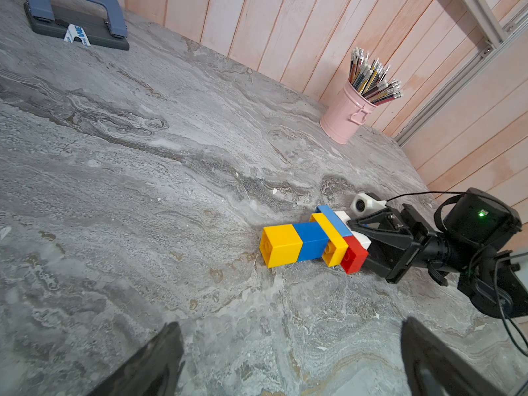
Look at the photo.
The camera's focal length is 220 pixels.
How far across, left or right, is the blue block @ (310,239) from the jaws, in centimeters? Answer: 2.1 centimeters right
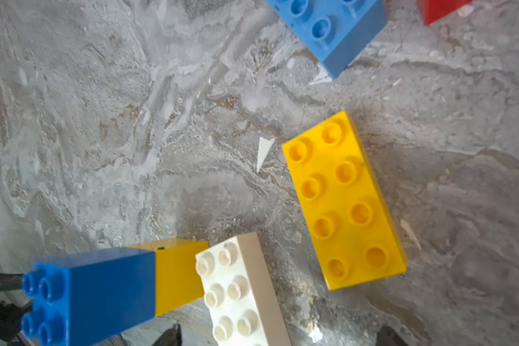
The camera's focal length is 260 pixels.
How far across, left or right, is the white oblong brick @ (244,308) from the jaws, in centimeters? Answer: 1.9 centimeters left
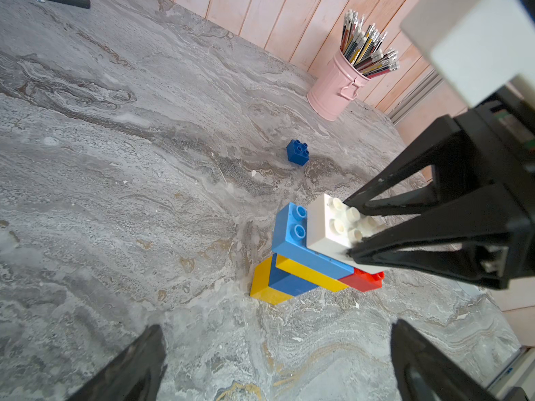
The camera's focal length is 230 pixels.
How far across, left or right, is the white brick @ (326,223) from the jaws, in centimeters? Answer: 2.8 centimeters right
